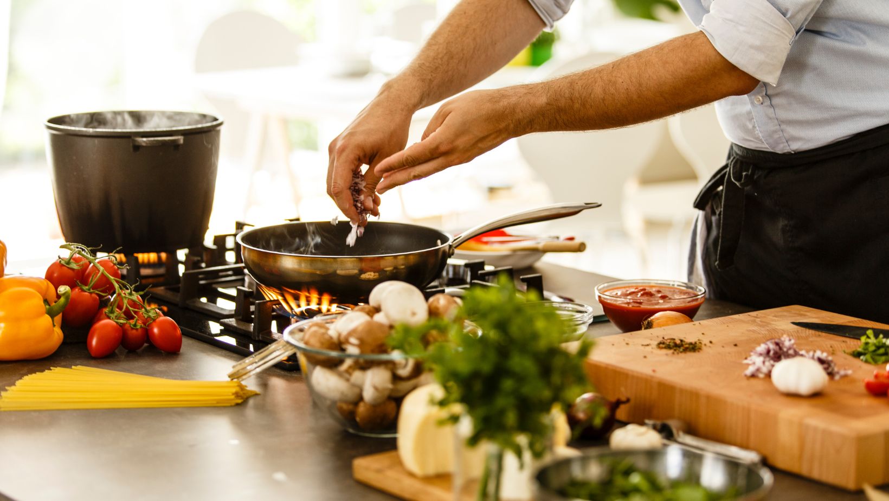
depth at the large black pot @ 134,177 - 2.22 m.
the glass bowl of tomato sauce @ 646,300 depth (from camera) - 2.03 m.
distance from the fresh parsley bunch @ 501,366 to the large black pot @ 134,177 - 1.02 m.
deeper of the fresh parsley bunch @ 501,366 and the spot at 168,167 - The spot at 168,167.
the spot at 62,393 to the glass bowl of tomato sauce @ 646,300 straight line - 0.75 m.
